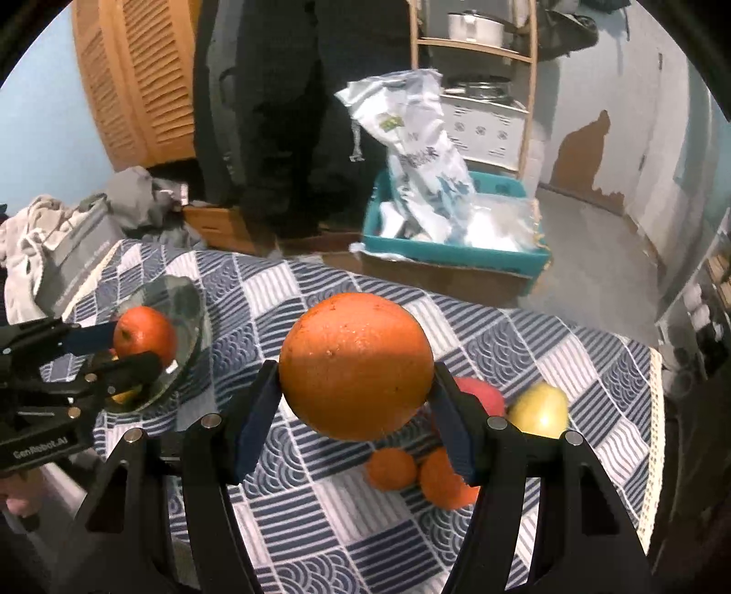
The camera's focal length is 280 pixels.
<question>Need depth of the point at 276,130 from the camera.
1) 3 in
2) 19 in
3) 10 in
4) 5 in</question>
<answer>2) 19 in</answer>
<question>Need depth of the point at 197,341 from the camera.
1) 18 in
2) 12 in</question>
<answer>2) 12 in</answer>
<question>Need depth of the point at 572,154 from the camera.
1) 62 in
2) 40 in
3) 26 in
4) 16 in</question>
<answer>2) 40 in</answer>
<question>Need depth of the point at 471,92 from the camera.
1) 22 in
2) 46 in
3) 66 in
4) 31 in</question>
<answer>1) 22 in</answer>
